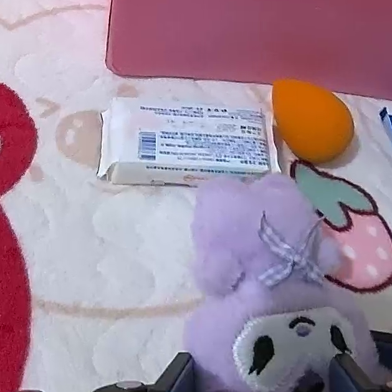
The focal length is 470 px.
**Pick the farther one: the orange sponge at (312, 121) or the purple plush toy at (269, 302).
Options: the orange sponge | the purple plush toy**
the orange sponge

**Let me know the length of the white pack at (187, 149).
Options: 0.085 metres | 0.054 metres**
0.085 metres

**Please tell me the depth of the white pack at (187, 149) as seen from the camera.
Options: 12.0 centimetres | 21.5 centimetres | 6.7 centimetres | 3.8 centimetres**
21.5 centimetres

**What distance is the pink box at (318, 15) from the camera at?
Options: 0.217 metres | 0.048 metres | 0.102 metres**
0.217 metres

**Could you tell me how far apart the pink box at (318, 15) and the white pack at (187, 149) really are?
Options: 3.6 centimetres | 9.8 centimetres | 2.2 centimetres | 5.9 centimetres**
9.8 centimetres

